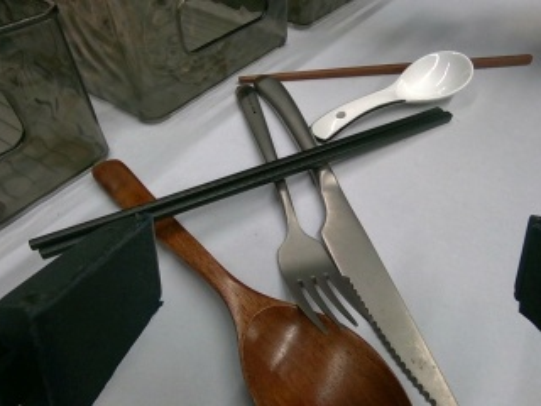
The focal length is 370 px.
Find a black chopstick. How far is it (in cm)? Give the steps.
Pixel: (303, 161)
Edges: (35, 249), (450, 114)
Span in the image = sqrt((450 - 35)^2 + (249 - 114)^2) = 436 px
True span ≈ 23.5 cm
Depth = focal length * true span / span in the image = 370 * 23.5 / 436 = 19.9 cm
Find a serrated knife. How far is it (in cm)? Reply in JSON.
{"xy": [345, 237], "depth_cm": 17.2}
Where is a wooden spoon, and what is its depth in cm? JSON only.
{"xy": [308, 367], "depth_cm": 12.5}
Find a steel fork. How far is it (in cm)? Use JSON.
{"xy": [310, 273], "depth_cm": 15.8}
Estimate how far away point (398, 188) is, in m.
0.20
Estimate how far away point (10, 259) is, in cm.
15.5
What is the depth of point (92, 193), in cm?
18.2
